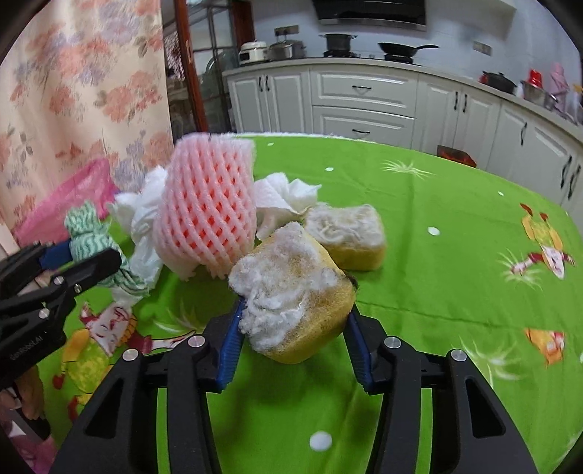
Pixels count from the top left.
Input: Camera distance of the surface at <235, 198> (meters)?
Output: 0.134
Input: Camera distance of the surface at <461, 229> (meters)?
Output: 0.190
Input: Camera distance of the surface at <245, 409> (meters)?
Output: 0.105
